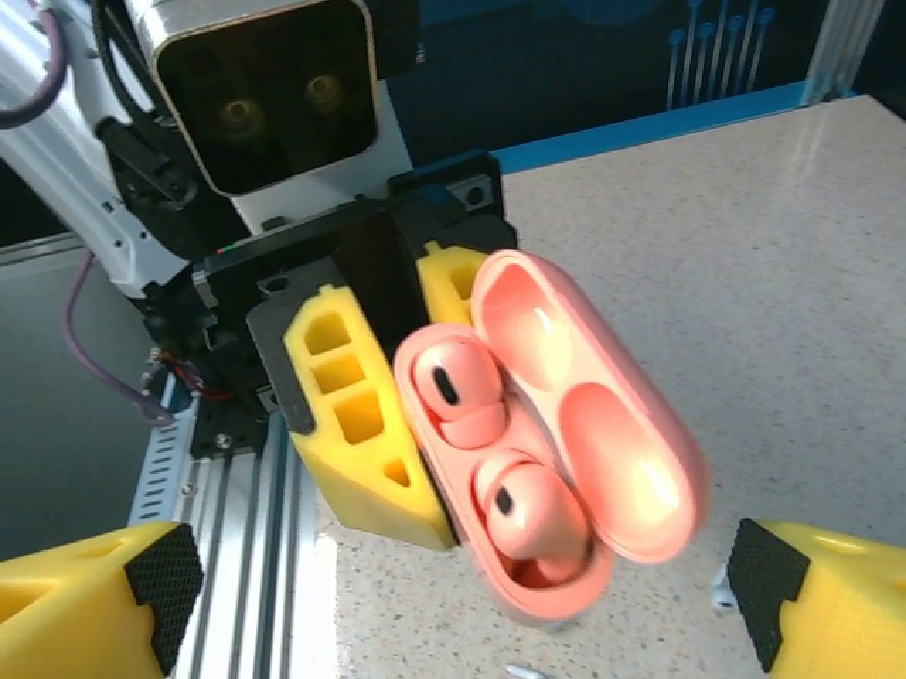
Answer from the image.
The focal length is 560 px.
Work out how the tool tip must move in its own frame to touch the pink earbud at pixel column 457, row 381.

left: 0.0 inches, up: 0.9 inches and forward: 0.7 inches

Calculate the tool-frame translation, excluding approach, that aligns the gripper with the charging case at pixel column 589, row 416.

right: 0.8 inches and up: 0.8 inches

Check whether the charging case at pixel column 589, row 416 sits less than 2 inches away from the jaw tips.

yes

